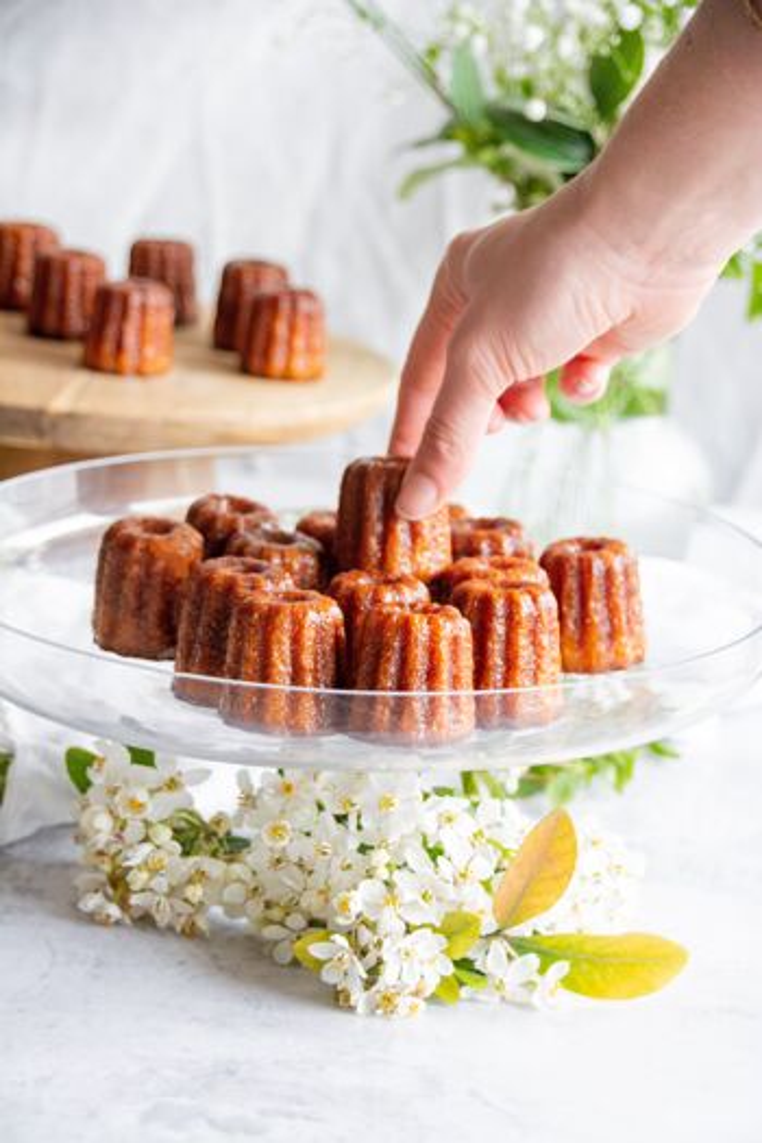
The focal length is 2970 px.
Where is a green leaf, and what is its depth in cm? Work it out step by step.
Position in the image: (608, 961)
Endpoints: (512, 945), (682, 967)
Span in the image = sqrt((682 - 512)**2 + (967 - 945)**2) = 171 px
Actual span ~ 7.0 cm
Depth = focal length * actual span / span in the image = 2970 * 7.0 / 171 = 121.6 cm
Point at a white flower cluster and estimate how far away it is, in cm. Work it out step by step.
Position in the image: (340, 878)
Endpoints: (79, 830), (615, 926)
Span in the image = sqrt((615 - 79)**2 + (926 - 830)**2) = 545 px
Actual span ~ 22.5 cm
Depth = focal length * actual span / span in the image = 2970 * 22.5 / 545 = 122.6 cm
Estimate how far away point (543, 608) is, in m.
1.259
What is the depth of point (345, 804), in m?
1.229
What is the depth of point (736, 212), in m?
1.186
